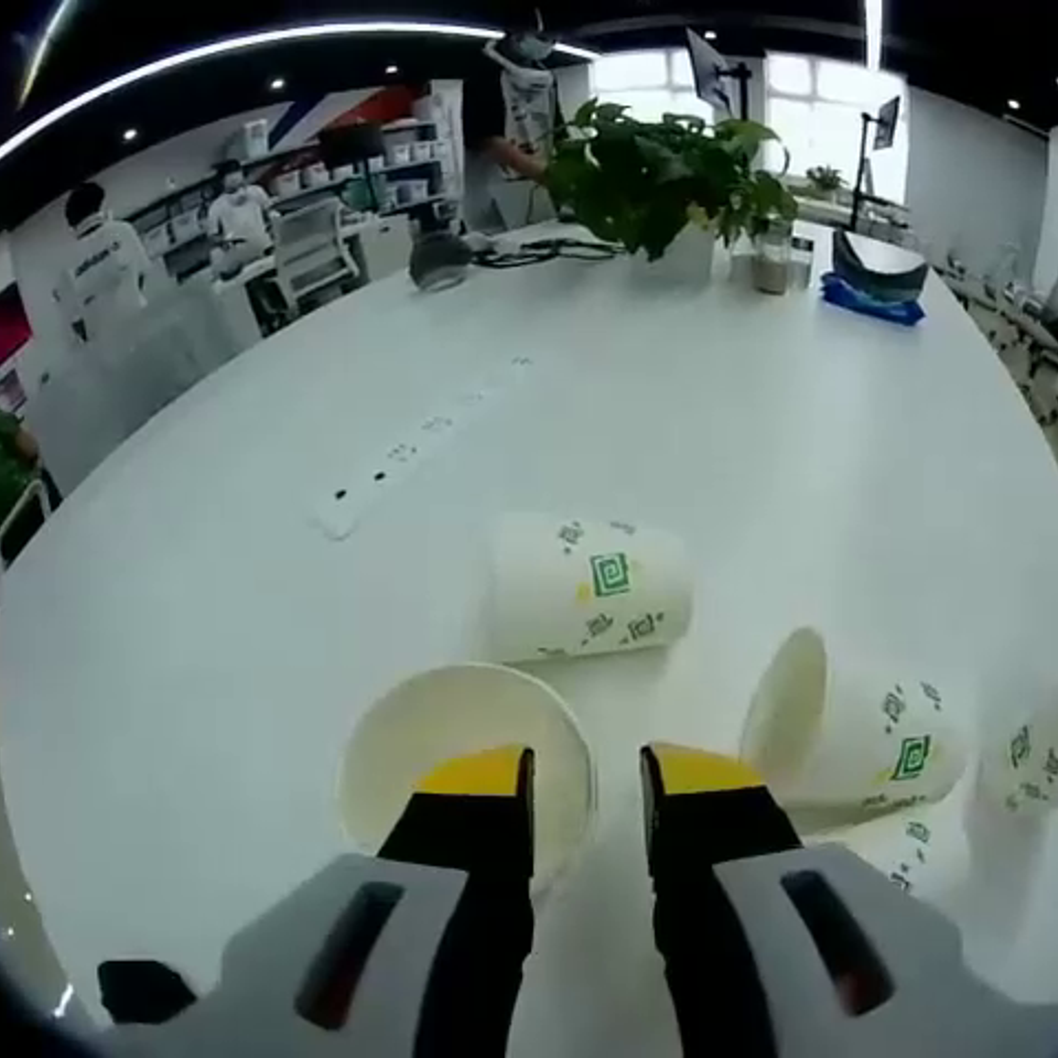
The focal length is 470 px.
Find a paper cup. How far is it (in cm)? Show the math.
Pixel: (583, 585)
Edges: (492, 587), (691, 587)
Apparent size = 691 - 492 = 199 px
True size ≈ 8.1 cm
Depth = focal length × true size / apparent size = 470 × 8.1 / 199 = 19.1 cm
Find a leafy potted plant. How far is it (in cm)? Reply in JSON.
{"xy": [675, 181], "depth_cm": 47.6}
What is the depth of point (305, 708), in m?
0.199
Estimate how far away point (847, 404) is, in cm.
37.7
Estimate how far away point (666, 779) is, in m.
0.091
